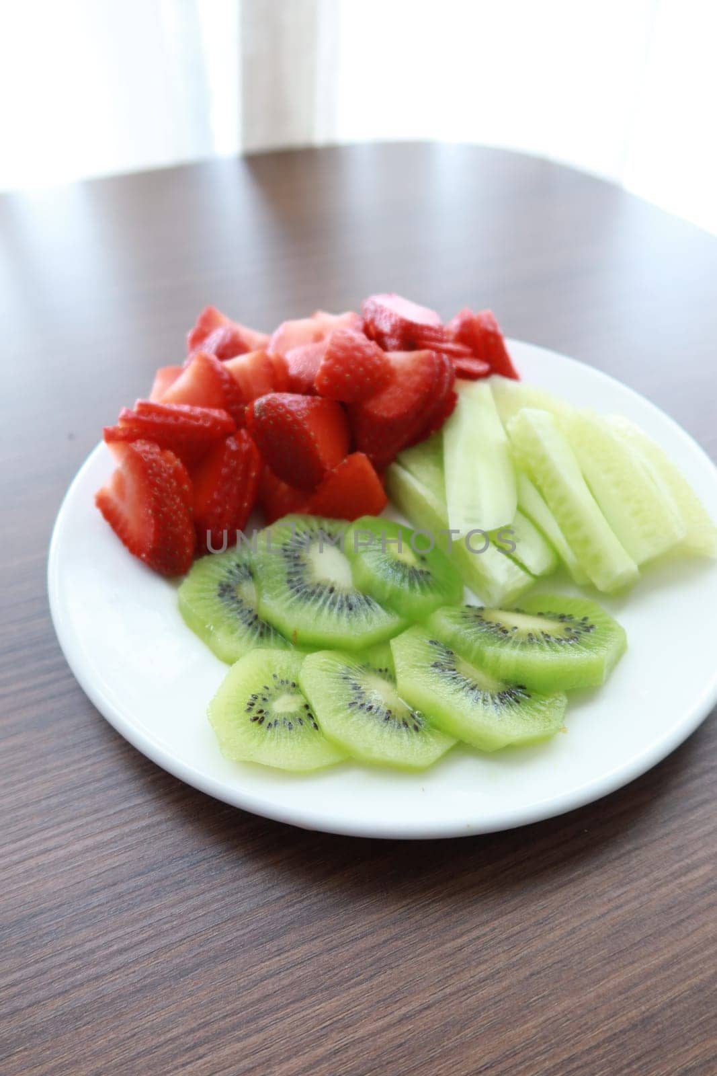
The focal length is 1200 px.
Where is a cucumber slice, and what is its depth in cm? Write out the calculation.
Position in the image: (569, 498)
Endpoints: (521, 410), (620, 586)
Size in the image = √((620 - 521)² + (586 - 410)²) = 202 px
Real size ≈ 5.5 cm
Distance = focal length × real size / size in the image = 1200 × 5.5 / 202 = 32.7 cm
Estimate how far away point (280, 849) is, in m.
0.271
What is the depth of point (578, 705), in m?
0.289
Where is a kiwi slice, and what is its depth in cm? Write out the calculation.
Position in the image: (537, 641)
Endpoints: (429, 629), (625, 648)
Size in the image = √((625 - 429)² + (648 - 629)²) = 197 px
Real size ≈ 4.8 cm
Distance = focal length × real size / size in the image = 1200 × 4.8 / 197 = 29.2 cm
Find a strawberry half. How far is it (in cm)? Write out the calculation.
Position in the image: (150, 507)
Endpoints: (129, 444), (173, 575)
Size in the image = √((173 - 129)² + (575 - 444)²) = 138 px
Real size ≈ 3.7 cm
Distance = focal length × real size / size in the image = 1200 × 3.7 / 138 = 32.2 cm
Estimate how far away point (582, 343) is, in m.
0.427
